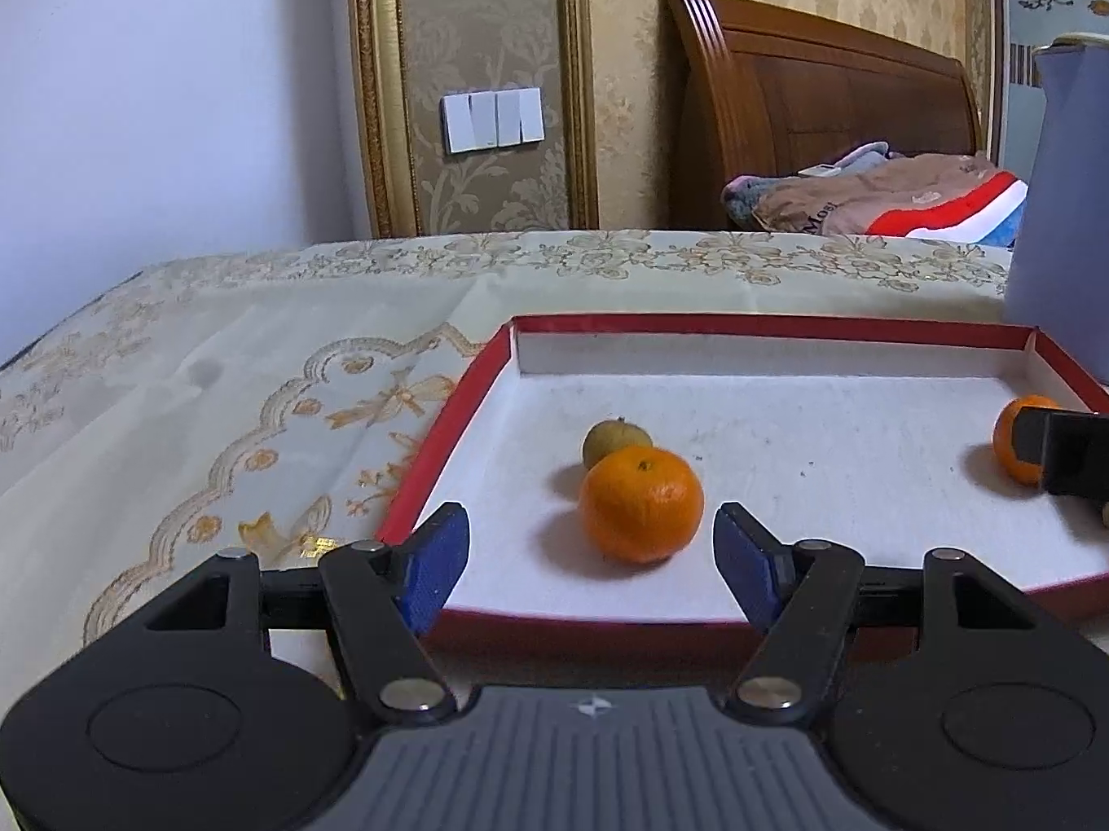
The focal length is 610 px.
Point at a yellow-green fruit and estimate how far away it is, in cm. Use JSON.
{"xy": [613, 435], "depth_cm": 24.6}
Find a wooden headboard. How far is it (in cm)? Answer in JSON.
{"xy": [785, 89], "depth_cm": 127.0}
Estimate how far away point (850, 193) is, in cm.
110.5
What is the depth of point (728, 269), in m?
0.51
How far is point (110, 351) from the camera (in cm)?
41.0
